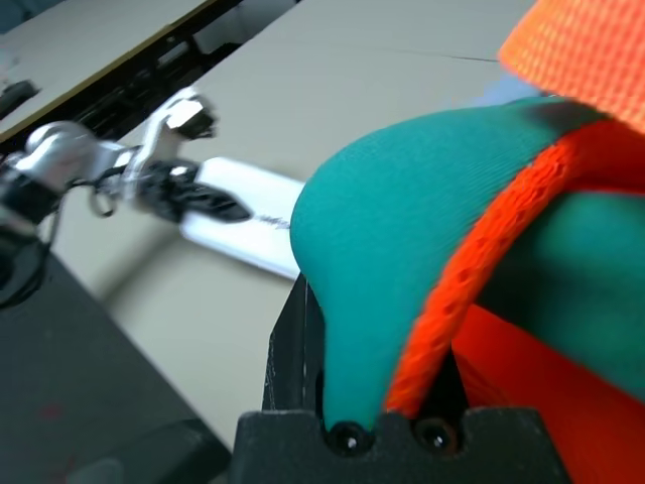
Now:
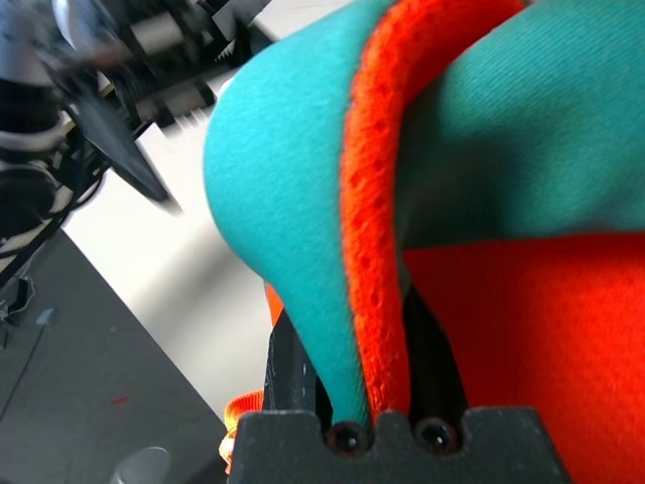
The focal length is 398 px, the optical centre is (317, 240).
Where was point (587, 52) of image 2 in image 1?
out of view
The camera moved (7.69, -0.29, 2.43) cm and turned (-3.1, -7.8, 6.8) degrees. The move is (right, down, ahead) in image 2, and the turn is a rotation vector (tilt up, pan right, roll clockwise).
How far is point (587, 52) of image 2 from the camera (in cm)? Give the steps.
In image 1: out of view, so can't triangulate
Depth ≈ 7.0 cm
